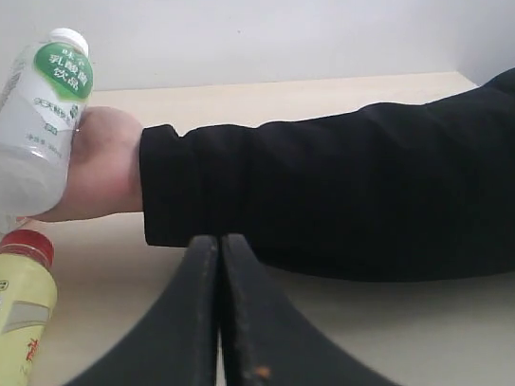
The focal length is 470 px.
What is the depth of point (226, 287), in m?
0.095
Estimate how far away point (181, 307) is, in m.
0.082
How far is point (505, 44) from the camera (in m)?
0.705
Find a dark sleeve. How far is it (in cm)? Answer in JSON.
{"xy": [383, 191], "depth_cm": 28.3}
